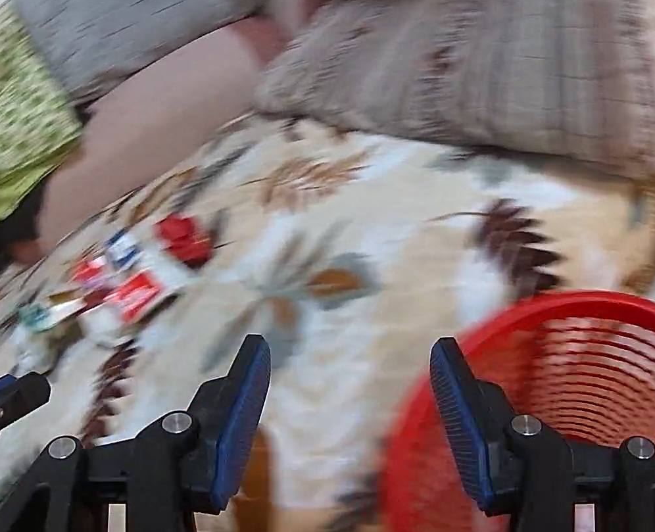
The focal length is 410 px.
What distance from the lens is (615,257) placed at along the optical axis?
273 millimetres

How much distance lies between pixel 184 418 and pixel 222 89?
2.660ft

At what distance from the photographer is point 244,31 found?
792mm

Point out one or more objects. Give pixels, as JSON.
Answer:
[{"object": "red mesh basket", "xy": [586, 333]}]

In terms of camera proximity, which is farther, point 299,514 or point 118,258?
point 118,258

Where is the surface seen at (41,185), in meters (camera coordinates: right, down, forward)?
(-0.589, -0.154, 0.666)

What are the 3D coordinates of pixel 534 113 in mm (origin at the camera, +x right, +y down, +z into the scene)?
(184, -135, 308)

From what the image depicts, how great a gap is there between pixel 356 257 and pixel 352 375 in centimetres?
11.1

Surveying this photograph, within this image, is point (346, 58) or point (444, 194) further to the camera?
point (346, 58)

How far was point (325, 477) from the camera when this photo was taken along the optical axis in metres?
0.228

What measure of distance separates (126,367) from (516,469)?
362 millimetres

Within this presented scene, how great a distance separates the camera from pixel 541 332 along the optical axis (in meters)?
0.231

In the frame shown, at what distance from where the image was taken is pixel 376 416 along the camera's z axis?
24.2 centimetres

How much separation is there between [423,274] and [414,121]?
0.775 feet

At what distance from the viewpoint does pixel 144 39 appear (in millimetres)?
738

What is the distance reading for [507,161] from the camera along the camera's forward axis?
0.355 metres

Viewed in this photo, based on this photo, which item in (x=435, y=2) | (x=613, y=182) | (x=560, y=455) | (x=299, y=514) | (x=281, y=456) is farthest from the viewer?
(x=435, y=2)

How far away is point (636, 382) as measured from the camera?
0.646 feet
